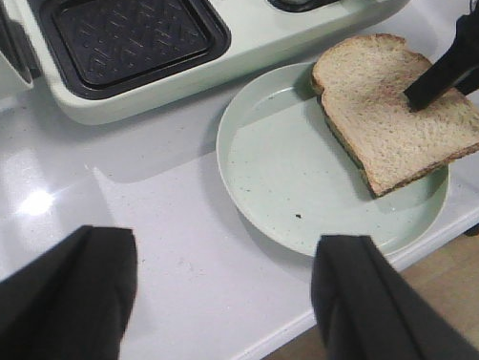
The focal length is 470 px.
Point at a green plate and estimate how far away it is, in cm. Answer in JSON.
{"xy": [291, 179], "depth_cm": 38.3}
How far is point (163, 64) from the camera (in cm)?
36.6
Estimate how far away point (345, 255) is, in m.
0.103
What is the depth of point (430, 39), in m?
0.479
